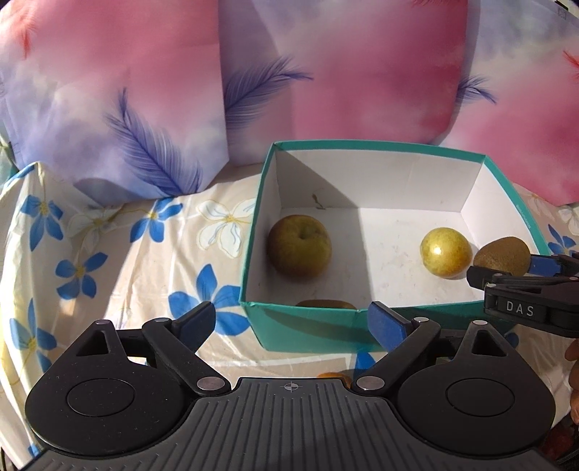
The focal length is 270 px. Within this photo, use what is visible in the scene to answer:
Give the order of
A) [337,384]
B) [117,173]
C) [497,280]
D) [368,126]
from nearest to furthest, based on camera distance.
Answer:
1. [337,384]
2. [497,280]
3. [117,173]
4. [368,126]

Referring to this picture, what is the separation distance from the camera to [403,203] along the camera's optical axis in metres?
0.35

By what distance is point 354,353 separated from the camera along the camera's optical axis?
243 millimetres

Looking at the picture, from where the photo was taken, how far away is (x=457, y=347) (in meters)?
0.08

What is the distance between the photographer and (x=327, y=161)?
316mm

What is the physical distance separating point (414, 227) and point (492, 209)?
11.4cm

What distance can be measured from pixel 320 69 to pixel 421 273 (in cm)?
31.7

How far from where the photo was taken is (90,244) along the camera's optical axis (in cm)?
35.6

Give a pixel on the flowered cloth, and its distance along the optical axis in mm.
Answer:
[108, 261], 339 mm

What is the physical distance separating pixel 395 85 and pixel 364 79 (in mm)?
54

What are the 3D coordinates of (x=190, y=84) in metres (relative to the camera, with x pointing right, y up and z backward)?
(-0.133, 0.209, -0.304)

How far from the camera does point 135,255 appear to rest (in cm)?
34.3

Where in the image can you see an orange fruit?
[335,375]

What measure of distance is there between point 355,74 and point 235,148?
22.7cm

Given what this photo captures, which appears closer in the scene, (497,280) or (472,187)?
(497,280)

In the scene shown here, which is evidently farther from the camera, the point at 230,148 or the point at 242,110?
the point at 230,148

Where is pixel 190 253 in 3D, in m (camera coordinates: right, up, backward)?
(-0.131, -0.018, -0.339)

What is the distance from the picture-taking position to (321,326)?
0.19 meters

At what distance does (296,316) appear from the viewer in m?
0.18
